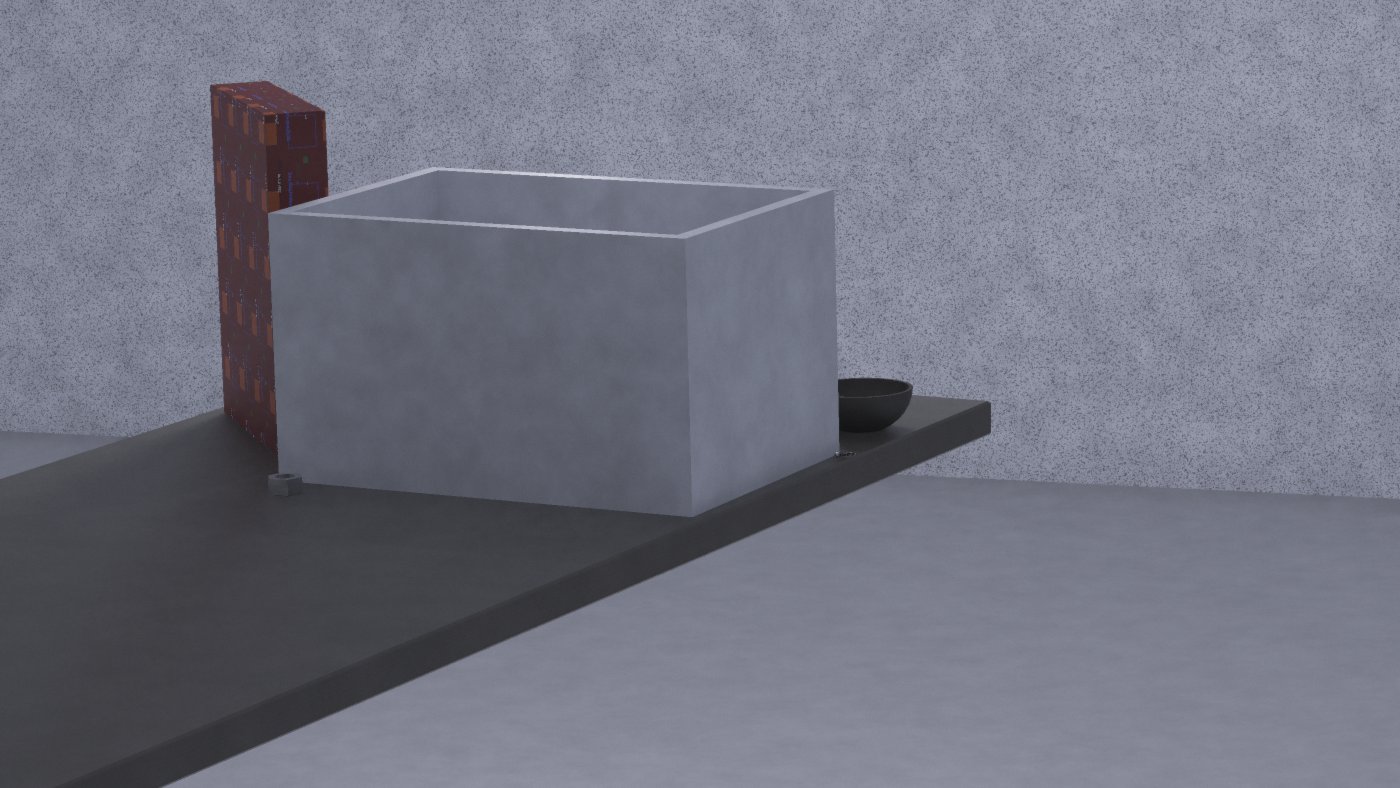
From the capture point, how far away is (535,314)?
406.3cm

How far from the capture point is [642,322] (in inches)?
158.22

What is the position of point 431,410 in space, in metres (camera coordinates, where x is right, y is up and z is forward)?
(-0.214, -0.013, 4.124)

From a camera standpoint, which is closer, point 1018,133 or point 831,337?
point 831,337

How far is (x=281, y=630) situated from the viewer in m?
3.694

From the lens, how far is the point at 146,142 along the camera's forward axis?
7.879 meters

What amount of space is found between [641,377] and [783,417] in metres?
0.176

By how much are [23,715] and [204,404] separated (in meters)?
4.472

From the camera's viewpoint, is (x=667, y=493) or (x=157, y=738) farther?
(x=667, y=493)

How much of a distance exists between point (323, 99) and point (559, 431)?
12.309 feet

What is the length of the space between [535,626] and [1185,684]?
2.619 m

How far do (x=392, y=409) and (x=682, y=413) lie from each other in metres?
0.264

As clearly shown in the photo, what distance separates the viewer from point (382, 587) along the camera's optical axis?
12.531 feet

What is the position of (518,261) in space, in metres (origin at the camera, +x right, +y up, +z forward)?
(-0.143, 0.104, 4.061)

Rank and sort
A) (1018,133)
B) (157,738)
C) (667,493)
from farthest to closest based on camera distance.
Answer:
(1018,133)
(667,493)
(157,738)

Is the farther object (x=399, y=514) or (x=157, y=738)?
(x=399, y=514)

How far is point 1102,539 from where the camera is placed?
711.5 centimetres

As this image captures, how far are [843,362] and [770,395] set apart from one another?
3434 millimetres

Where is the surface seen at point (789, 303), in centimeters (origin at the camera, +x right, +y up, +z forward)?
(7.2, 7.3, 415.5)

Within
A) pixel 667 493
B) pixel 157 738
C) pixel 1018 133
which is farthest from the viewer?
pixel 1018 133

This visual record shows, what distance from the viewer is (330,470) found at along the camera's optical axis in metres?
4.179

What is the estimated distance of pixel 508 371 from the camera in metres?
4.084

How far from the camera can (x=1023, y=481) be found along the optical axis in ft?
24.607
